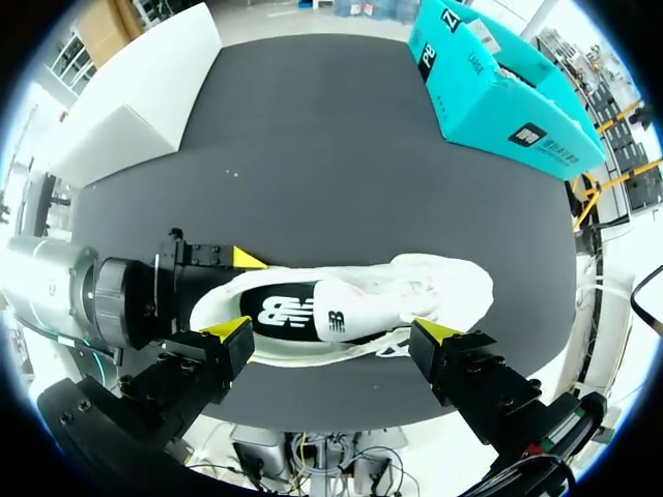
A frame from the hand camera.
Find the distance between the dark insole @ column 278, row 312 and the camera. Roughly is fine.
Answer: 20 centimeters from the camera.
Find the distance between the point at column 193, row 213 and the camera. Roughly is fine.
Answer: 25 centimeters from the camera.
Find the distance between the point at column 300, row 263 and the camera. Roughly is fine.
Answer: 24 centimeters from the camera.
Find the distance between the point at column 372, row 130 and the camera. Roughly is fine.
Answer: 27 centimeters from the camera.
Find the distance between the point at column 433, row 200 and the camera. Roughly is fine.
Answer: 26 centimeters from the camera.
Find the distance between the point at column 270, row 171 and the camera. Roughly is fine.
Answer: 26 centimeters from the camera.
